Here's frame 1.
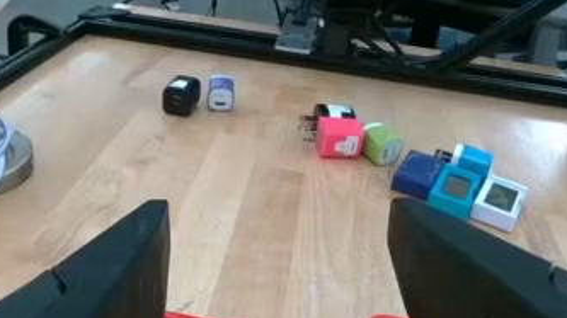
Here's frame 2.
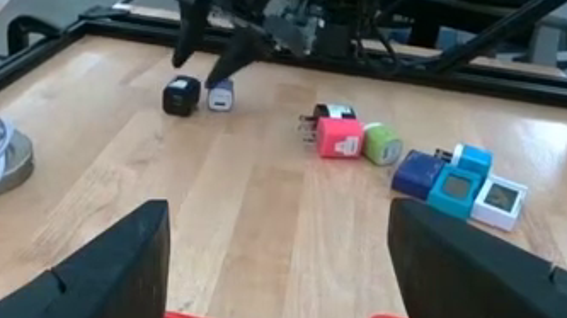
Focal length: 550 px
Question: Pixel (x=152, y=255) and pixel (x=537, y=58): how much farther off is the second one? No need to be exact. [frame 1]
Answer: About 827 mm.

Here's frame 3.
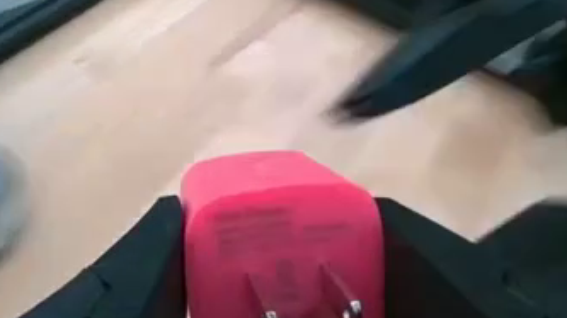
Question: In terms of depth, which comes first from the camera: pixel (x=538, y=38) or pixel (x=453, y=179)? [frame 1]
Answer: Pixel (x=453, y=179), by the look of it.

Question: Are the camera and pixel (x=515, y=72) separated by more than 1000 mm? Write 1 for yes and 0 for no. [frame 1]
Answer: 0

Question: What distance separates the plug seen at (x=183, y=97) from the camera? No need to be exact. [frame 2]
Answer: 579 mm, roughly.

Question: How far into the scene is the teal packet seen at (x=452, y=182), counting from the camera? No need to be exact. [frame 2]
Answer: 517 mm from the camera.

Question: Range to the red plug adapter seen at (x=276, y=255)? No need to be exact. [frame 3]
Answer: 91 mm or so.

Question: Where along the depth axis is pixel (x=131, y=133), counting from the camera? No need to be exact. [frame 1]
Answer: Approximately 543 mm.

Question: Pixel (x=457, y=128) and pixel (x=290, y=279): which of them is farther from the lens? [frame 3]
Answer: Pixel (x=457, y=128) is further away.

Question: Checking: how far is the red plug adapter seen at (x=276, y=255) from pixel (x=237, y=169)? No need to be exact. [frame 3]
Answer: It's about 22 mm.

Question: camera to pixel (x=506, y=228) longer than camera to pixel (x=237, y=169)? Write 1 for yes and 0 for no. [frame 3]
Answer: 1

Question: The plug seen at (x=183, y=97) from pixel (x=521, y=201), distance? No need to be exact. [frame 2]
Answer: About 337 mm.

